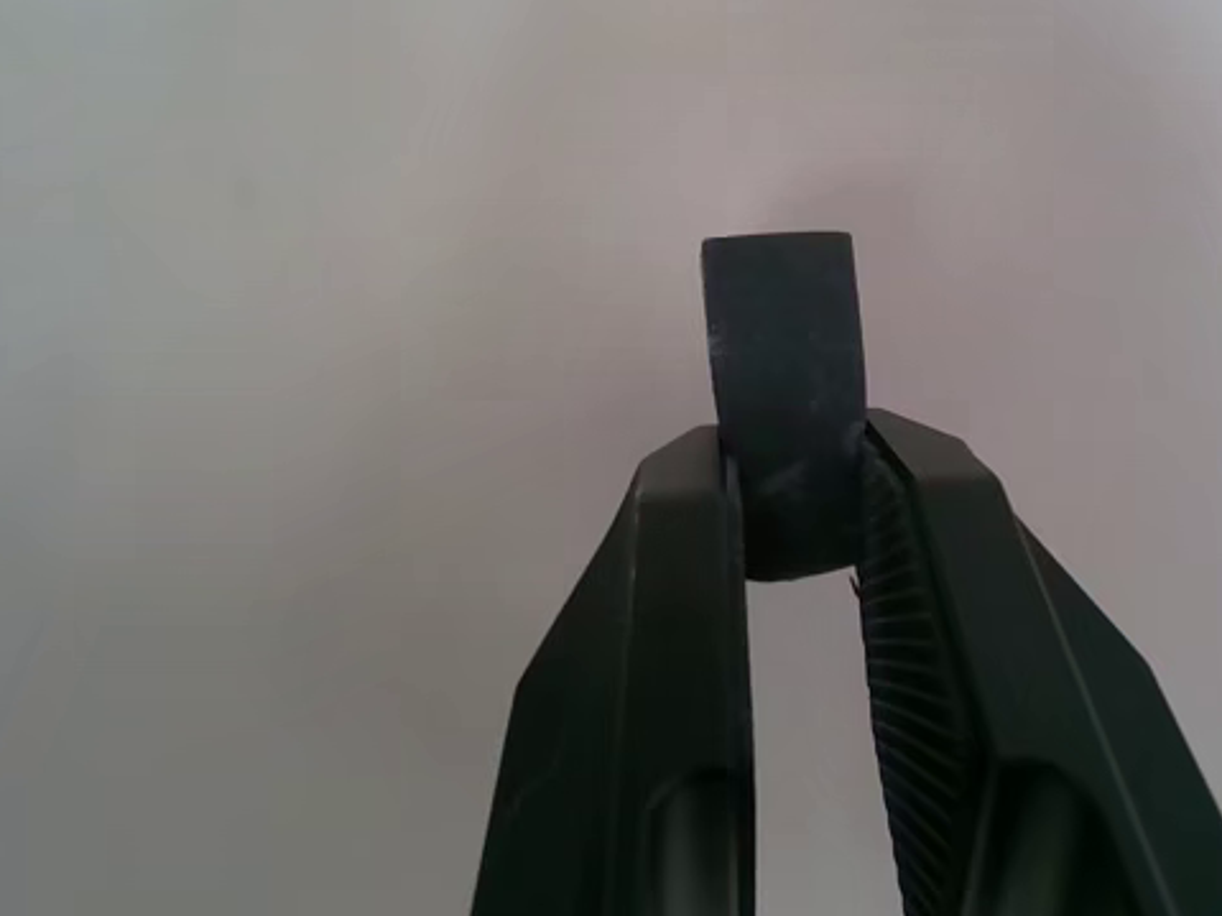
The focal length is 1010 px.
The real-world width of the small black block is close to 0.5 in.
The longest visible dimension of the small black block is 1.2 in.
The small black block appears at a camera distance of 3.5 in.
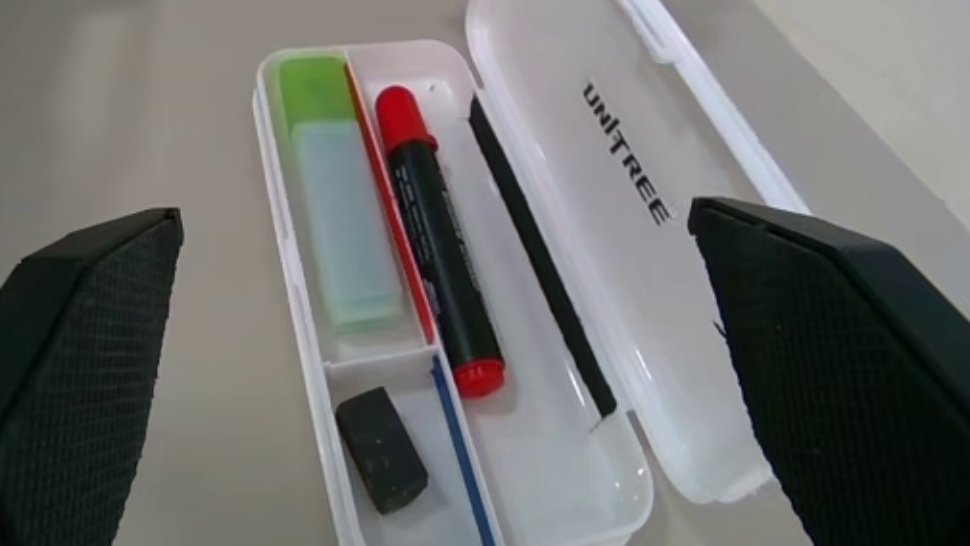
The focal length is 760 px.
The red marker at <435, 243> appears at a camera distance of 10.1 in.
